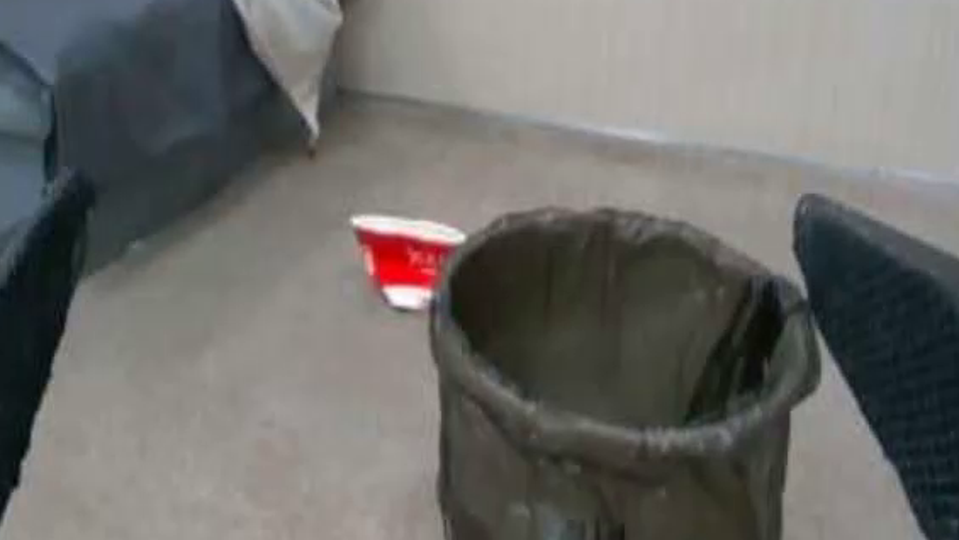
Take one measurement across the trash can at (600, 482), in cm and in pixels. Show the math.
True size ≈ 21.4 cm
Endpoints: (438, 484), (783, 480)
Size in the image = √((783 − 438)² + (484 − 480)²) = 345 px
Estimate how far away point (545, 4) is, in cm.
152.4
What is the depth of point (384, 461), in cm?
86.5
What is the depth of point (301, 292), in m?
1.14
